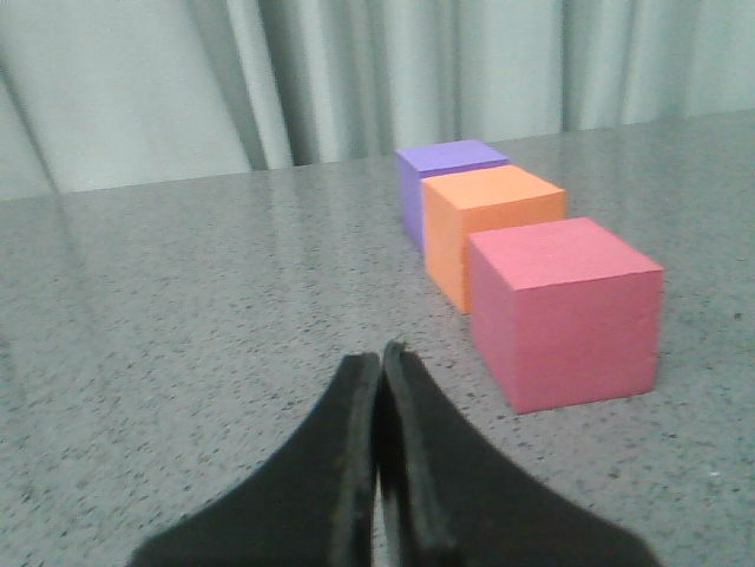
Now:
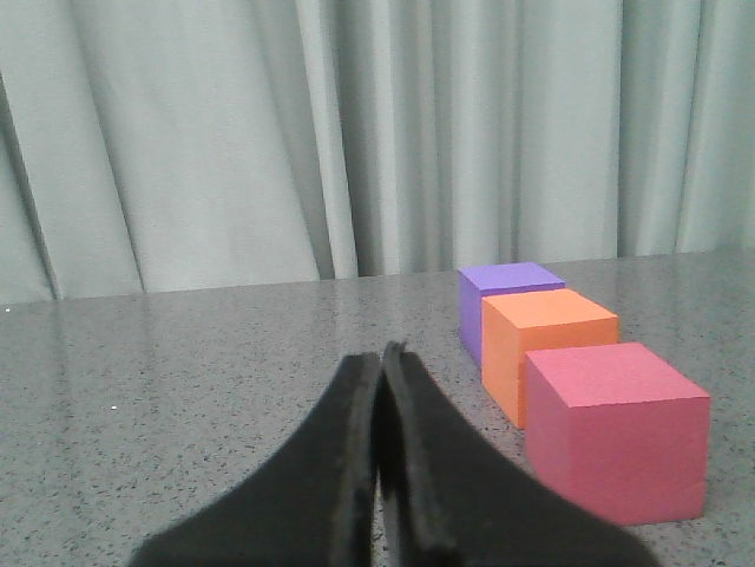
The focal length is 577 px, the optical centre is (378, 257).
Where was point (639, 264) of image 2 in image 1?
[584, 137]
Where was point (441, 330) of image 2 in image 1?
[383, 217]
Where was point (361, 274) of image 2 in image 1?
[295, 163]
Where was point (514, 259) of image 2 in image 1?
[456, 137]
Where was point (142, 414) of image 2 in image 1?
[56, 323]
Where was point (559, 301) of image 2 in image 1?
[503, 179]
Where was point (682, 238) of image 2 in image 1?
[626, 110]
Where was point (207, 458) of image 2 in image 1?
[130, 366]
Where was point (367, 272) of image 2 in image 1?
[301, 160]
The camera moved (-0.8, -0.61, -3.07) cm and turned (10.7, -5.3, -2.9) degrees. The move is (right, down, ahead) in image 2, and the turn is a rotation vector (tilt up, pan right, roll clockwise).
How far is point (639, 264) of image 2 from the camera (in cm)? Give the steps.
Match in image 1: (584, 137)
Lens distortion: small
Without the rotation = (584, 137) rotated by (-10.7, 5.3, 2.9) degrees = (645, 256)
Disparity in y = 256 - 264 = -8 px, too small to triangulate
Depth ~ 64.7 cm
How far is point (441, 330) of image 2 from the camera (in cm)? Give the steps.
Match in image 1: (383, 217)
Lens distortion: small
Without the rotation = (383, 217) rotated by (-10.7, 5.3, 2.9) degrees = (436, 327)
Disparity in x = 436 - 441 = -5 px, too small to triangulate
Depth ~ 48.7 cm
